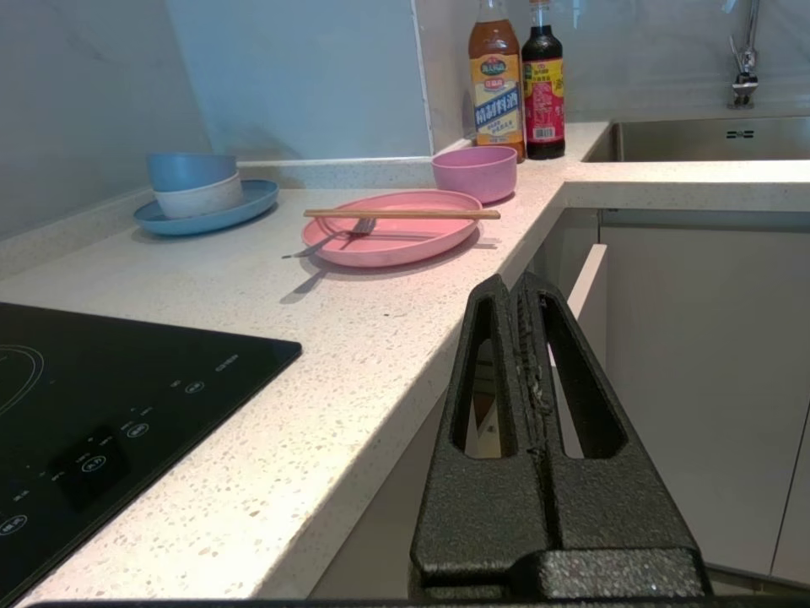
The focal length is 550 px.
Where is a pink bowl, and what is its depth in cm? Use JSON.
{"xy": [473, 170], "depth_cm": 68.5}
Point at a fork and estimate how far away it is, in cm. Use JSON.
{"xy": [364, 226], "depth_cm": 66.0}
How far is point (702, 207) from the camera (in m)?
0.735
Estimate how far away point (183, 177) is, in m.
0.693
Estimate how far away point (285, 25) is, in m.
0.775
